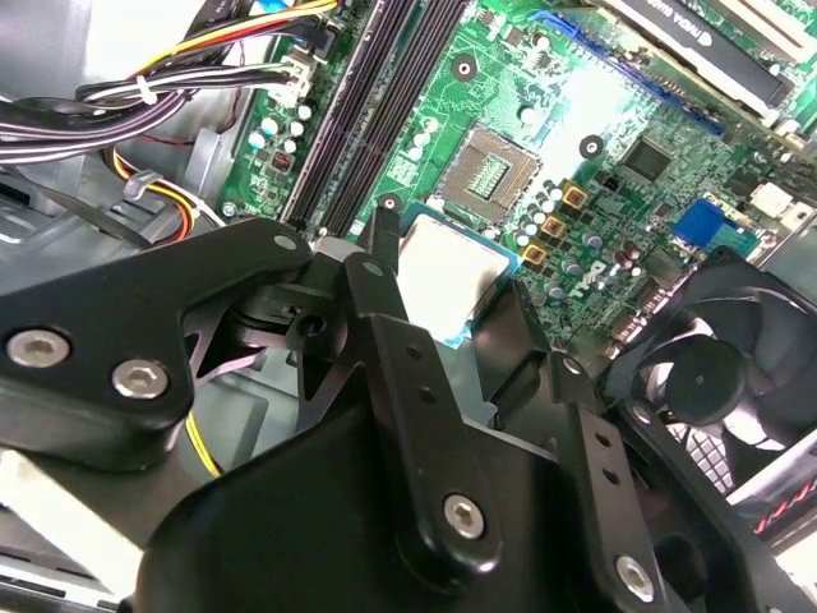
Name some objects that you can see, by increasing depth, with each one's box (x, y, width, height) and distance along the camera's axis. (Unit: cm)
1. black RAM module: [595, 0, 196, 117], 16.3 cm
2. black cooling fan: [605, 249, 212, 235], 19.7 cm
3. black RAM module: [282, 0, 137, 229], 22.1 cm
4. black RAM module: [322, 0, 146, 236], 22.2 cm
5. green motherboard: [222, 0, 595, 358], 25.9 cm

